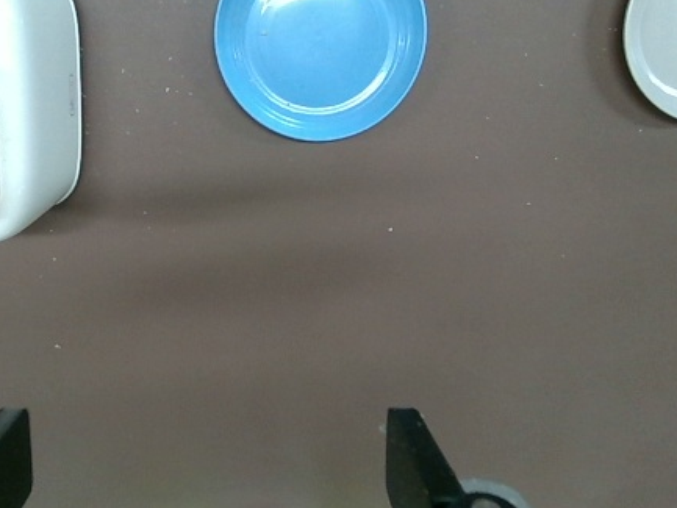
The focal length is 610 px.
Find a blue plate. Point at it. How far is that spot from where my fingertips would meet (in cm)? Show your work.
Where the fingertips would meet: pixel (211, 421), depth ≈ 16.4 cm
Blue plate: pixel (322, 22), depth ≈ 57.8 cm
Forward = object depth - fingertip depth = 57.8 - 16.4 = 41.4 cm
Right of the fingertips ≈ 8.1 cm
Down from the fingertips ≈ -22.5 cm
Total distance = √(forward² + right² + down²) = √(41.4² + 8.1² + (-22.5)²) = 47.8 cm
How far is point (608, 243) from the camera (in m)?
0.644
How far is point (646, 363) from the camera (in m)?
0.680
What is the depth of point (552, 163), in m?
0.622
